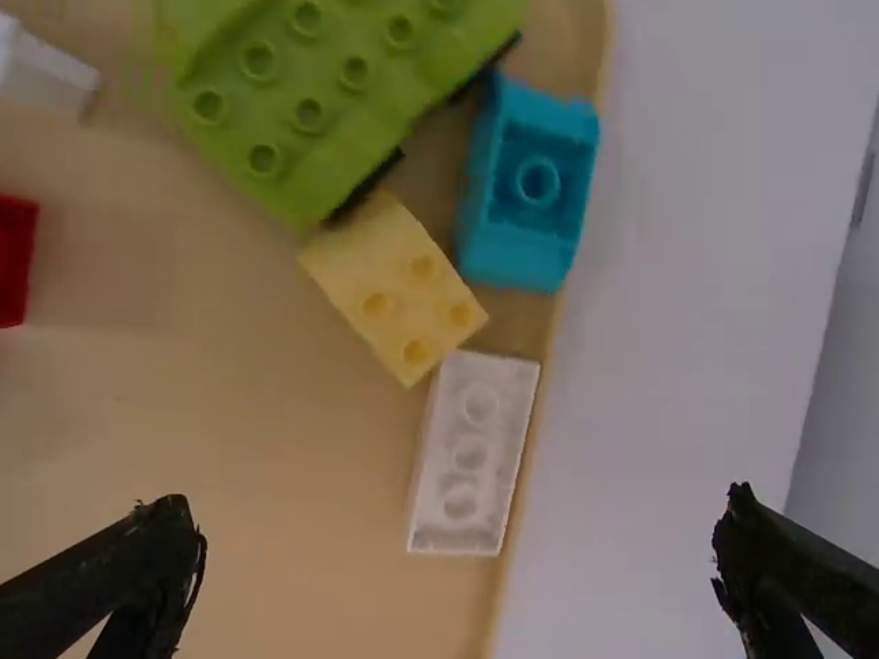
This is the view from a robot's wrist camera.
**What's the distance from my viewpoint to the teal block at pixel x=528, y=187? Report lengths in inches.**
Its depth is about 6.1 in.

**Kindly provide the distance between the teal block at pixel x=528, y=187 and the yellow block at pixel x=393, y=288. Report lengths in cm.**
Straight line: 4.9 cm.

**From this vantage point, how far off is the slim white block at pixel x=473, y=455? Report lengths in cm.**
16.9 cm, roughly.

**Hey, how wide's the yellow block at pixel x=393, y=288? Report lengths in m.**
0.045 m

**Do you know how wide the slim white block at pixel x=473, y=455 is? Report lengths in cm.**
3.4 cm, roughly.

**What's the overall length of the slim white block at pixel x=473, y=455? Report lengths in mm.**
64 mm, roughly.

